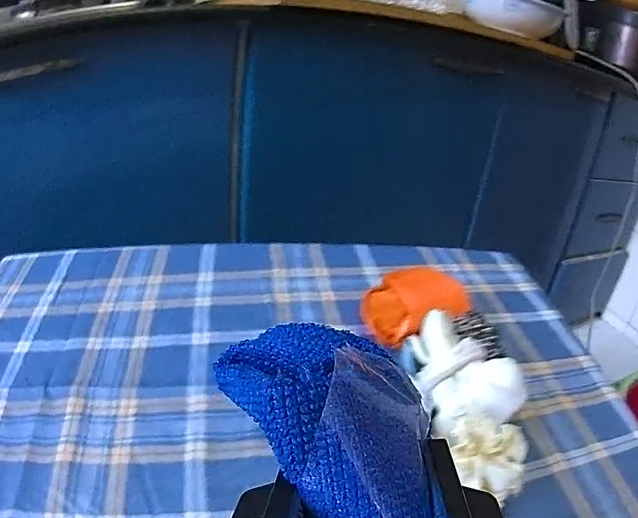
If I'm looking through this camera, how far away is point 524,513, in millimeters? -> approximately 215 mm
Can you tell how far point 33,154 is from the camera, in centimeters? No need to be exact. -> approximately 49 cm
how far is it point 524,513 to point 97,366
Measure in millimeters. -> approximately 299 mm
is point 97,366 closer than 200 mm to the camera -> no
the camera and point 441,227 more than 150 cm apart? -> no
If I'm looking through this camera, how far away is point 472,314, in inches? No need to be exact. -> approximately 12 in
